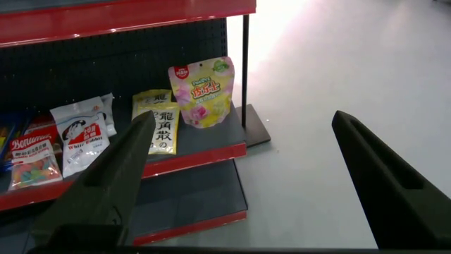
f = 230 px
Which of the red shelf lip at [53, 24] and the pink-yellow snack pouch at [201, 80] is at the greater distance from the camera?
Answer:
pink-yellow snack pouch
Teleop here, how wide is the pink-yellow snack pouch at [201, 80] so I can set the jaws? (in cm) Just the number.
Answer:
16.0
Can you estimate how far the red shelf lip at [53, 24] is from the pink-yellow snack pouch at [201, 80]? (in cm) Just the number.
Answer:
34.4
